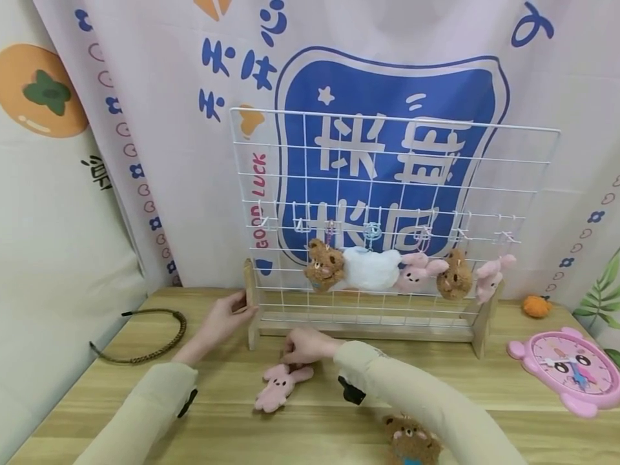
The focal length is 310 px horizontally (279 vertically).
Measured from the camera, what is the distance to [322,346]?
0.48 m

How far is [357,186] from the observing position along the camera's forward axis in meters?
0.60

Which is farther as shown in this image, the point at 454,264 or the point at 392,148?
the point at 392,148

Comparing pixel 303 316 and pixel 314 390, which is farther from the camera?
pixel 303 316

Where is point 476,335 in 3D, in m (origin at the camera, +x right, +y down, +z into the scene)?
(0.336, 0.231, 0.589)

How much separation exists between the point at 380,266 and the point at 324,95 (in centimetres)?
32.4

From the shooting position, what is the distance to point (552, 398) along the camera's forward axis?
0.49m

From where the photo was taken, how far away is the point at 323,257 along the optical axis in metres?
0.51

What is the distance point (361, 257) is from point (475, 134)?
0.32 meters

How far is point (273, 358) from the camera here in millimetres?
611

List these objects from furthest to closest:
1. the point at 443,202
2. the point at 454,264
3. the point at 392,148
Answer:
the point at 443,202, the point at 392,148, the point at 454,264

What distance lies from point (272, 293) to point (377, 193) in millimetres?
332

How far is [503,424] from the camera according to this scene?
449 mm

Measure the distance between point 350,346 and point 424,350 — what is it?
24.0 cm

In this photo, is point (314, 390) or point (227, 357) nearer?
point (314, 390)

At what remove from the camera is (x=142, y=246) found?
724mm

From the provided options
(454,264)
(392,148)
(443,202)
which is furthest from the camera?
(443,202)

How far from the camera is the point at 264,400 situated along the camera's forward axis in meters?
0.50

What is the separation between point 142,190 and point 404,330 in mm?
631

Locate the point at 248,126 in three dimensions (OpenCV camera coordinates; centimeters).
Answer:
(-10.1, -19.7, 54.0)

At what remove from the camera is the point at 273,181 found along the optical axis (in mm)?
597

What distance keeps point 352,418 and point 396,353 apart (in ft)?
0.53

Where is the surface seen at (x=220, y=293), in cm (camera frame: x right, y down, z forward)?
(-20.6, 15.9, 76.2)
